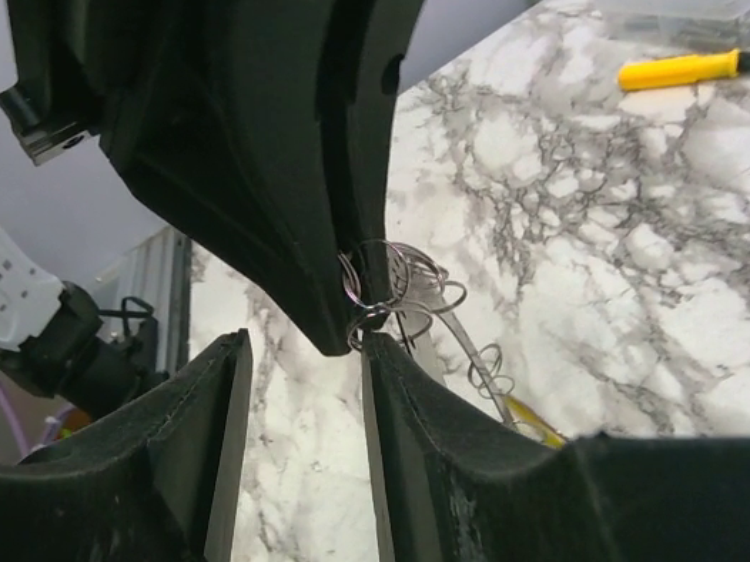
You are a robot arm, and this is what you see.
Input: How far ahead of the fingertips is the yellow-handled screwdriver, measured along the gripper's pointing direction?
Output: Roughly 293 mm
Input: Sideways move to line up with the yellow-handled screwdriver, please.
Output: 275 mm right
